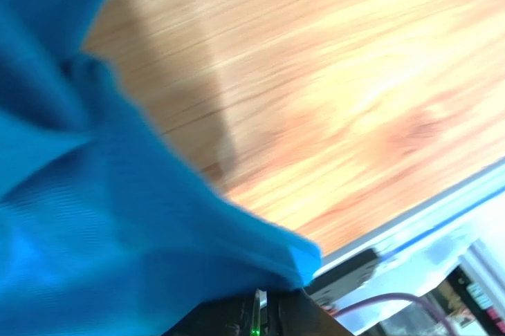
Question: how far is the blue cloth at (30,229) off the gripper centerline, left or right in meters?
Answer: Left by 0.058 m.

